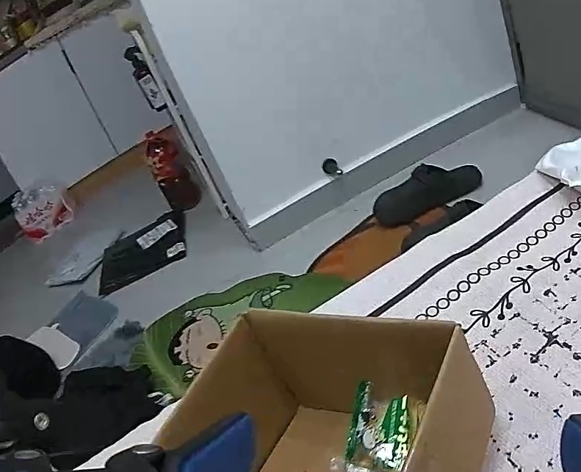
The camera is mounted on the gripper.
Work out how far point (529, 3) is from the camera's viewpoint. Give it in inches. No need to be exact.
52 inches.
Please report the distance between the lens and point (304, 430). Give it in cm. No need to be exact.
37 centimeters.
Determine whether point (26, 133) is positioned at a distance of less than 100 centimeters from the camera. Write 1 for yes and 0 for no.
0
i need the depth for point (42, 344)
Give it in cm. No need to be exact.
155 centimeters.
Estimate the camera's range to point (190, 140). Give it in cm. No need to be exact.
152 centimeters.
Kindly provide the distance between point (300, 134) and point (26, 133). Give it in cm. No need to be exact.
151 centimeters.
